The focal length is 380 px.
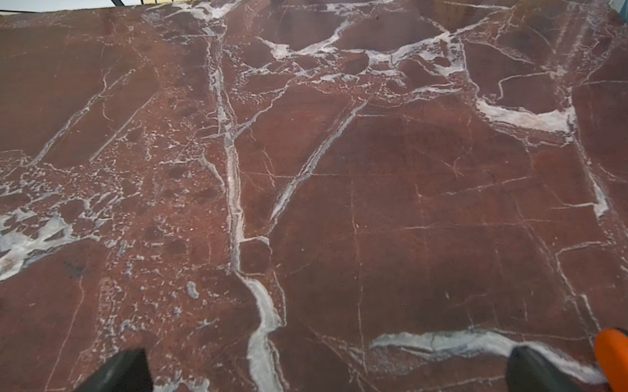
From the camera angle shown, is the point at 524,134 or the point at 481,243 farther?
the point at 524,134

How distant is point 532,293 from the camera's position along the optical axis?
19.2 cm

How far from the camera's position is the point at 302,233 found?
221 mm

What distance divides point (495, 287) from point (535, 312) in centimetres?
2.0

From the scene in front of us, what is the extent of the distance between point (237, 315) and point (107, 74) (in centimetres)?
23.7

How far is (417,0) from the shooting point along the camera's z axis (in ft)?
1.156

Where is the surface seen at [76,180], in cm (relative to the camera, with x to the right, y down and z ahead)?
(-15.6, -1.1, 25.5)

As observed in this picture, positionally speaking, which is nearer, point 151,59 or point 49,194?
point 49,194

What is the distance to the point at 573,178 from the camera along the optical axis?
227 millimetres

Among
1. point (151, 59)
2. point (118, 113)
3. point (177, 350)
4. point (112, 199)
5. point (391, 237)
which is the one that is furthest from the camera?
point (151, 59)

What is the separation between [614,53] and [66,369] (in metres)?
0.412

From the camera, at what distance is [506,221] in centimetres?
21.5

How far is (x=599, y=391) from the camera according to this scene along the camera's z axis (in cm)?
16.7

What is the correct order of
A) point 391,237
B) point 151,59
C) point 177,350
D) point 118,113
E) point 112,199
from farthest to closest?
1. point 151,59
2. point 118,113
3. point 112,199
4. point 391,237
5. point 177,350

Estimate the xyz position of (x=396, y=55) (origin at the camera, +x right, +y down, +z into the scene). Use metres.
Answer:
(0.069, -0.111, 0.306)

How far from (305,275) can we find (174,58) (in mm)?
226

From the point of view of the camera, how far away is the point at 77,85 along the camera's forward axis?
12.33 inches

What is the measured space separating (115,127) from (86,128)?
0.022 m

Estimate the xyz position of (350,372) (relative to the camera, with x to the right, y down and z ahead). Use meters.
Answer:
(0.017, 0.073, 0.180)

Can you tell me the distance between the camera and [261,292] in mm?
204

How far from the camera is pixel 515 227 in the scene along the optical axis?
0.212 m

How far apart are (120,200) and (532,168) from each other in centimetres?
25.9
